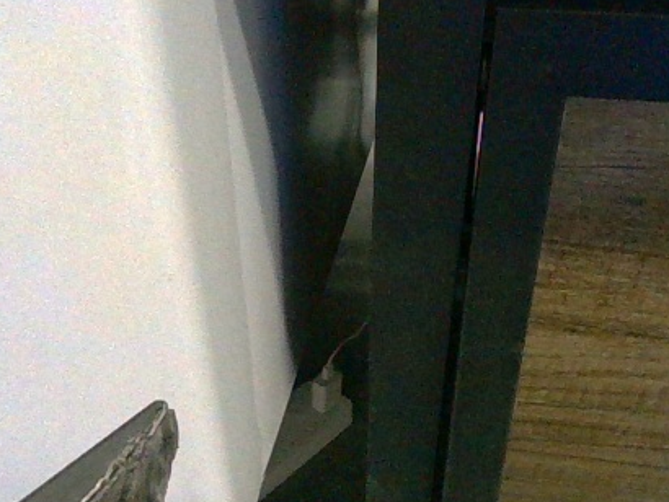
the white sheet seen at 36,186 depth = 0.219 meters.
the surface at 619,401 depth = 0.281 meters.
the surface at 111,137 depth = 0.207 meters.
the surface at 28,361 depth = 0.253 meters.
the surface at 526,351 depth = 0.276 meters.
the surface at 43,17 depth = 0.192 meters.
